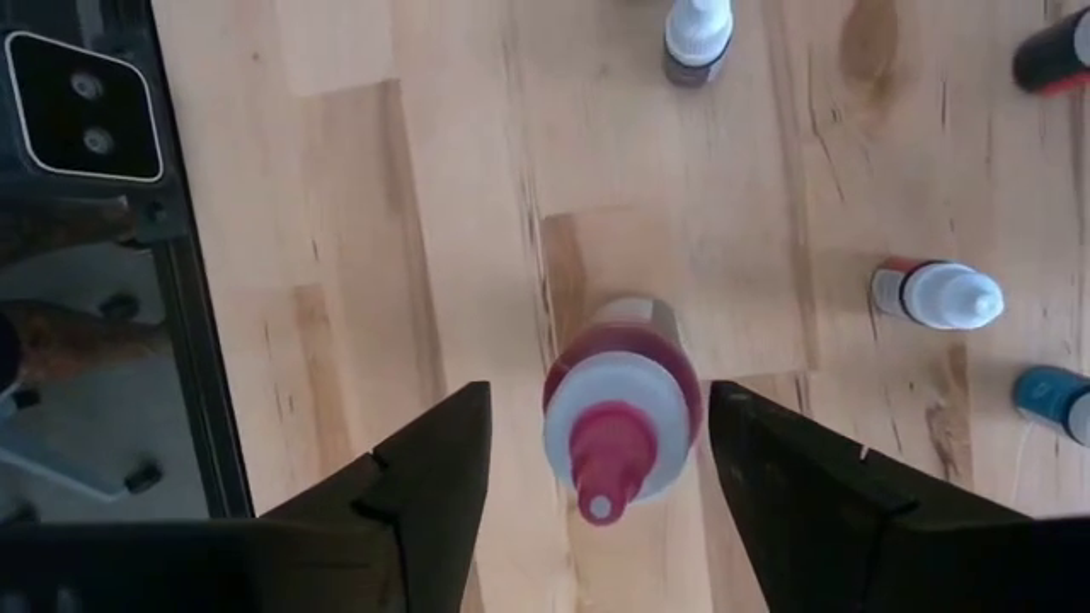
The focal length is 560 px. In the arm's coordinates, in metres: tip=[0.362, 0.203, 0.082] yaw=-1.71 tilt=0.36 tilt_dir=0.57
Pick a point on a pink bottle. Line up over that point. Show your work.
Pink bottle: at (617, 404)
Going straight down, the gripper lands at: (607, 404)
Error right in the picture ≈ 0.004 m
Error up in the picture ≈ 0.004 m
Picture right, in the arm's axes = (cos(yaw), sin(yaw)) = (cos(-1.71), sin(-1.71)) = (-0.139, -0.990)
Picture up, in the arm's axes = (-sin(yaw), cos(yaw)) = (0.990, -0.139)
Move = error right * picture right + error up * picture up = 0.004 * (-0.139, -0.990) + 0.004 * (0.990, -0.139) = (0.003, -0.005) m
Target = tip + move = (0.362, 0.203) + (0.003, -0.005) = (0.365, 0.198) m
Distance to move = sqrt(0.003^2 + (-0.005)^2) = 0.006 m
Lined up before moving (within 0.02 m)? 0.006 < 0.02, so yes
